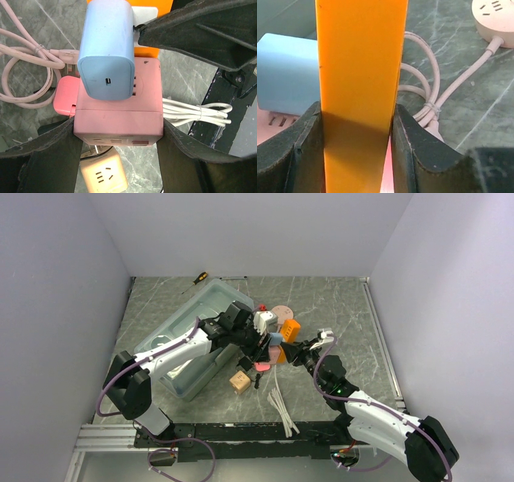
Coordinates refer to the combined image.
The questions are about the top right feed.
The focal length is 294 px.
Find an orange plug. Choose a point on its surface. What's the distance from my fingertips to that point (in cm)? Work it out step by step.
Where the fingertips would meet: at (362, 109), depth ≈ 14.9 cm
Orange plug: at (362, 47), depth ≈ 10.7 cm
Forward = object depth − fingertip depth = 10.7 − 14.9 = -4.2 cm
Right of the fingertips ≈ 0.2 cm
Down from the fingertips ≈ -2.8 cm
Distance = √(forward² + right² + down²) = √((-4.2)² + 0.2² + (-2.8)²) = 5.1 cm
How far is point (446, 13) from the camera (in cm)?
40.6
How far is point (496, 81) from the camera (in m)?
0.314
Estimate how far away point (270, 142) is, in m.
0.099
